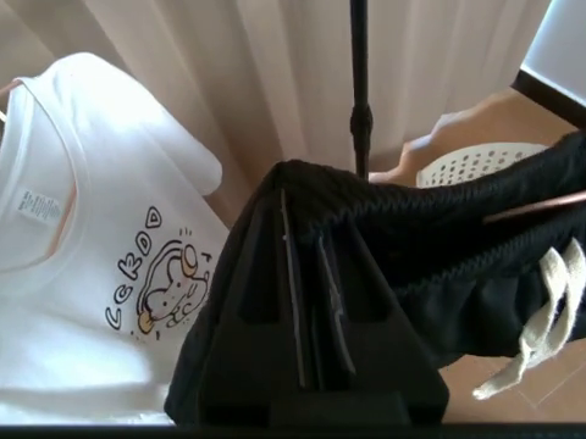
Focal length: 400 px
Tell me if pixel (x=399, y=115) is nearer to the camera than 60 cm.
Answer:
No
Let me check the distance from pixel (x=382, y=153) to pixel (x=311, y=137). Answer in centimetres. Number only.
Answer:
35
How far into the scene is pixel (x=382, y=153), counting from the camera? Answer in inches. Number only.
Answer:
53
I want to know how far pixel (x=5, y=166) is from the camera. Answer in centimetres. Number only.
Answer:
34
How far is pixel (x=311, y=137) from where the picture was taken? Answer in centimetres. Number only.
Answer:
109
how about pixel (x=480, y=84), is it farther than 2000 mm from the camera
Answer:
No
